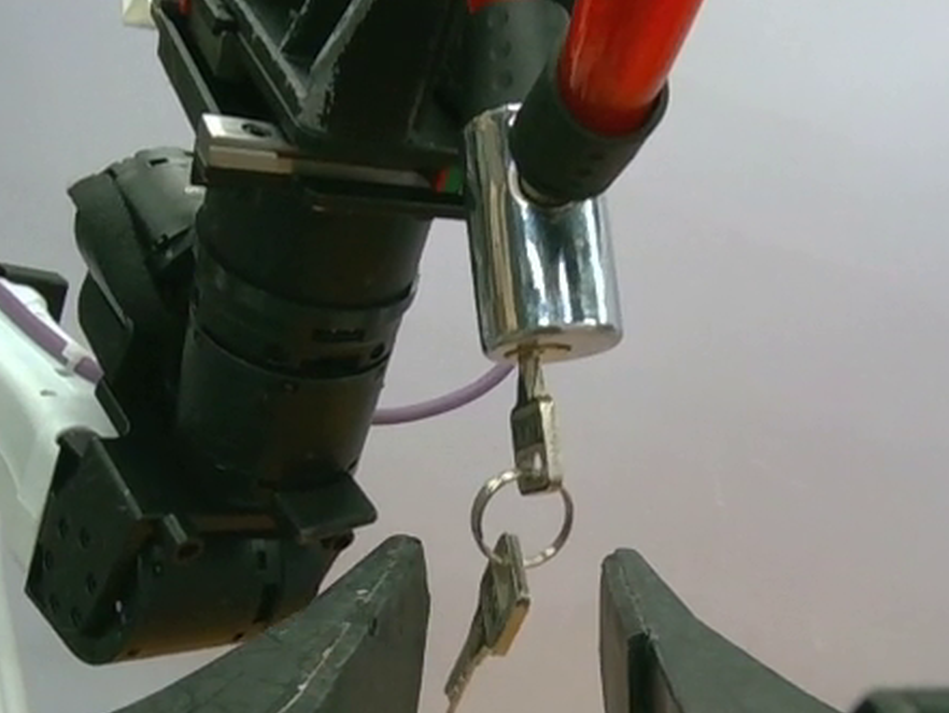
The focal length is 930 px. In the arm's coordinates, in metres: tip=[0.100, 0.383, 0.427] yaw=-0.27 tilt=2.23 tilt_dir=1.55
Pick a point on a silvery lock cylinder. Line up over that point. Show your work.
Silvery lock cylinder: at (541, 259)
Spot straight below the gripper: (511, 560)
Error right in the picture ≈ -0.009 m (as if seen from straight overhead; perspective puts the point's pixel right of the landing spot)
Error up in the picture ≈ 0.004 m
Picture right, in the arm's axes = (cos(yaw), sin(yaw)) = (cos(-0.27), sin(-0.27)) = (0.964, -0.267)
Picture up, in the arm's axes = (-sin(yaw), cos(yaw)) = (0.267, 0.964)
Move = error right × picture right + error up × picture up = -0.009 × (0.964, -0.267) + 0.004 × (0.267, 0.964) = (-0.008, 0.006) m
Target = tip + move = (0.100, 0.383) + (-0.008, 0.006) = (0.092, 0.389) m
Distance to move = √((-0.008)² + 0.006²) = 0.010 m
Lined up to begin with (within 0.02 m)? 0.010 < 0.02, so yes
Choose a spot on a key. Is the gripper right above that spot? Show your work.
Key: at (502, 606)
Spot straight below the gripper: (511, 560)
Error right in the picture ≈ 0.001 m
Error up in the picture ≈ 0.008 m (as if seen from straight overhead; perspective puts the point's pixel below the landing spot)
Picture right, in the arm's axes = (cos(yaw), sin(yaw)) = (cos(-0.27), sin(-0.27)) = (0.964, -0.267)
Picture up, in the arm's axes = (-sin(yaw), cos(yaw)) = (0.267, 0.964)
Move = error right × picture right + error up × picture up = 0.001 × (0.964, -0.267) + 0.008 × (0.267, 0.964) = (0.003, 0.007) m
Target = tip + move = (0.100, 0.383) + (0.003, 0.007) = (0.103, 0.390) m
Distance to move = √(0.003² + 0.007²) = 0.008 m
Lined up (within 0.02 m)? 0.008 < 0.02, so yes
